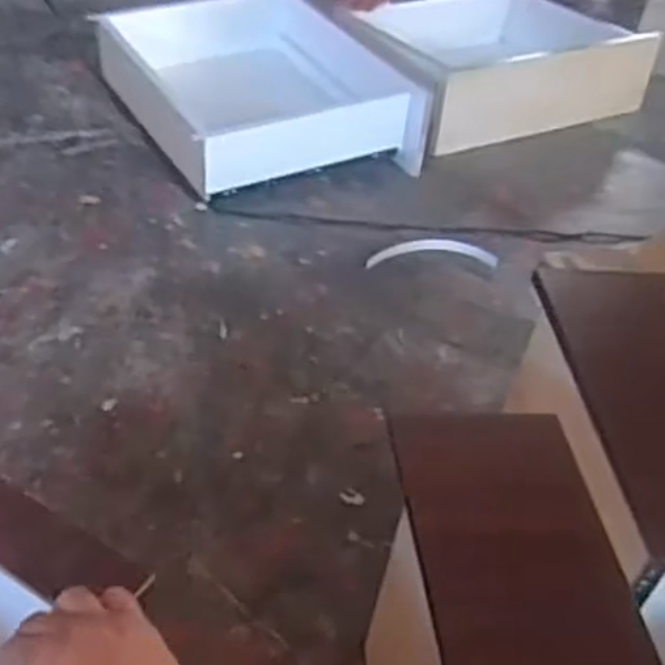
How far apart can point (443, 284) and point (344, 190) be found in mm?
407

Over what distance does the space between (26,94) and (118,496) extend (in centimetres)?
139.6

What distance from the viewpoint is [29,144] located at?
2030 mm

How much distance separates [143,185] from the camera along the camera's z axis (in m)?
1.934

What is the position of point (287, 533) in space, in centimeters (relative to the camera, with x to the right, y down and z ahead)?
(-6.4, 28.3, 123.4)

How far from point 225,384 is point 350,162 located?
78.7 cm

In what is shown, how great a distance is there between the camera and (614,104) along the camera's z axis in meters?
2.437

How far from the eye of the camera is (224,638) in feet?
3.583

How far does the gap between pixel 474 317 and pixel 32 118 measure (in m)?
1.192

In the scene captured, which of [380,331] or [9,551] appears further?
[380,331]

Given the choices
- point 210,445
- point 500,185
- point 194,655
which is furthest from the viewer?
point 500,185

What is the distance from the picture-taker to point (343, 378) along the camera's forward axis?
151.1 cm

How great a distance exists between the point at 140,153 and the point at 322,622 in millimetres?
1281

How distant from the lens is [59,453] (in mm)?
1298

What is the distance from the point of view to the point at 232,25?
216.1cm

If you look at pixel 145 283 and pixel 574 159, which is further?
pixel 574 159

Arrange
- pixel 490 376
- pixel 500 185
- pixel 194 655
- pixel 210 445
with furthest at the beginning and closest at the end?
pixel 500 185, pixel 490 376, pixel 210 445, pixel 194 655

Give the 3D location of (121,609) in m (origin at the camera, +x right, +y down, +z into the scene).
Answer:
(-0.134, 0.175, 0.546)

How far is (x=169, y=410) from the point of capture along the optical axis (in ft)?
4.574

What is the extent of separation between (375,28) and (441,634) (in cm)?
199.5

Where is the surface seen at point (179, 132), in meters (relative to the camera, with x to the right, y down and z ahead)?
(-0.352, -0.453, 2.065)

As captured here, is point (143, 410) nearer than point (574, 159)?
Yes

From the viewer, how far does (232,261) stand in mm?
1726
